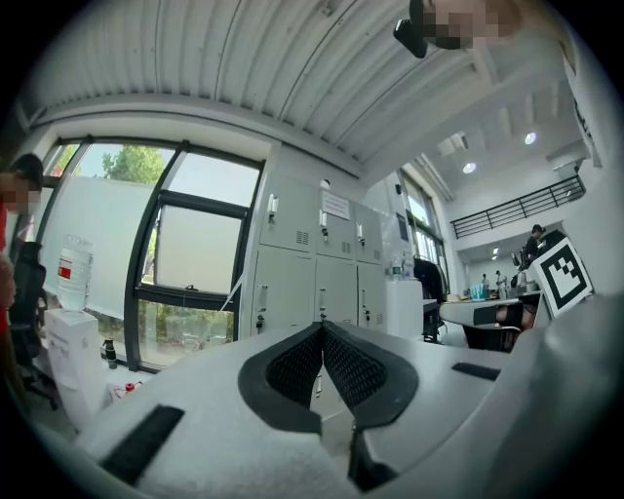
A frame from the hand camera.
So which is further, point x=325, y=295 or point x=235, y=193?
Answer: Given point x=325, y=295 and point x=235, y=193, the farther one from the lens is point x=235, y=193.
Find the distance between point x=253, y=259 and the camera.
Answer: Looking through the camera, point x=253, y=259 is about 2 ft away.
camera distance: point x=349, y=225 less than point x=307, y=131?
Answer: Yes
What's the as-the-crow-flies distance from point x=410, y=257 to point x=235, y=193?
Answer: The straight-line distance between point x=410, y=257 and point x=235, y=193 is 8 ft.
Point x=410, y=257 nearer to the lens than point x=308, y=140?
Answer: No
